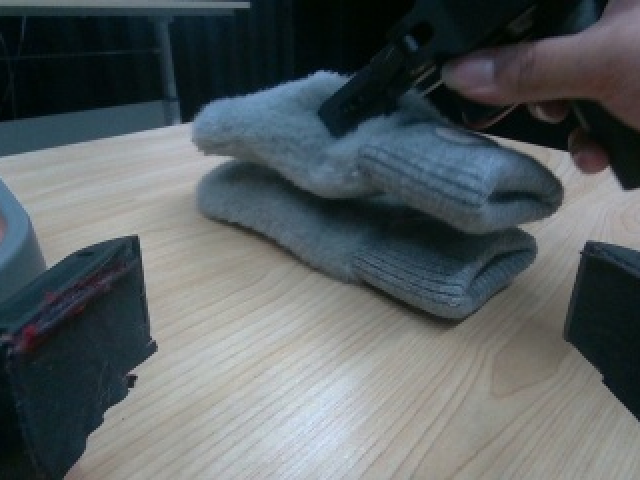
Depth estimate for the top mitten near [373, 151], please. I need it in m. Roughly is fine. 0.20 meters
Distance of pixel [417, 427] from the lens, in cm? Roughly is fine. 16 centimeters
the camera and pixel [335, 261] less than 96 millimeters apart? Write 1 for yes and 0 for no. 0
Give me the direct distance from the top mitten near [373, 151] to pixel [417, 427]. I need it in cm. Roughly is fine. 12 centimeters
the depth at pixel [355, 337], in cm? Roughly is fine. 20 centimeters
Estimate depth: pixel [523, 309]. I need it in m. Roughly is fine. 0.22 meters
